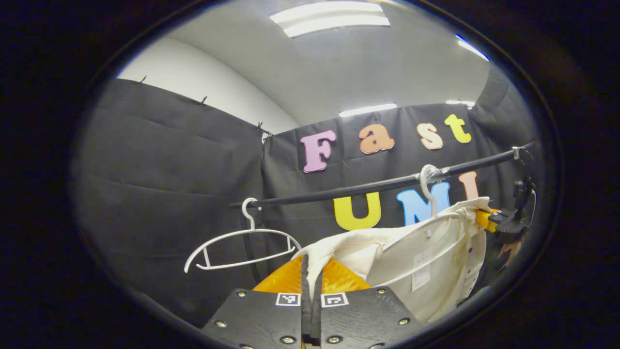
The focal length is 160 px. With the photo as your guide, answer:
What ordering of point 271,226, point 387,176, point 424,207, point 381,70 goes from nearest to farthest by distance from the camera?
point 424,207 < point 387,176 < point 271,226 < point 381,70

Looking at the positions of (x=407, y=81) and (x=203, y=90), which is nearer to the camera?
(x=203, y=90)

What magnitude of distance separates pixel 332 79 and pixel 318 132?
138.0 cm

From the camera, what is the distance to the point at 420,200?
67.6 cm

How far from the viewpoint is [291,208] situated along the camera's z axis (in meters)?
0.995

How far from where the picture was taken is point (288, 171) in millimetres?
1093

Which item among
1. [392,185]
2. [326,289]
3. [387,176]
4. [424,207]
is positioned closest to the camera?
[326,289]

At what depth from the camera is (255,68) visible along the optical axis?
152.7 cm

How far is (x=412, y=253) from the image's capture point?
163 millimetres

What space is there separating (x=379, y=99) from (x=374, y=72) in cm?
54.5

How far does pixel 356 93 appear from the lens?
194.8 centimetres

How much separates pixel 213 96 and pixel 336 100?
1802 mm

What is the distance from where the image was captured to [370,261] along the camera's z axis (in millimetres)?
139

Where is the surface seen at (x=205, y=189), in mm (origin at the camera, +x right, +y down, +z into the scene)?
(-591, 74, 735)

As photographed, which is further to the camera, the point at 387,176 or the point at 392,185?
the point at 387,176

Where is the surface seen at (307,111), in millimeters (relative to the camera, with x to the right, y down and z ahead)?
(-34, -1318, 2498)

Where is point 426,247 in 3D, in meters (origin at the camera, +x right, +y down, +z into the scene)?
(0.179, 0.121, 0.161)

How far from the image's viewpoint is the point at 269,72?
5.388 ft

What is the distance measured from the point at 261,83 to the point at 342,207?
2.233 metres

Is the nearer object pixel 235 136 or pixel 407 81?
pixel 235 136

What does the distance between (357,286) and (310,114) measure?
2.838 m

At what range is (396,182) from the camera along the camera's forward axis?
0.213m

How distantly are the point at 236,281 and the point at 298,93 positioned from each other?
2.641 m
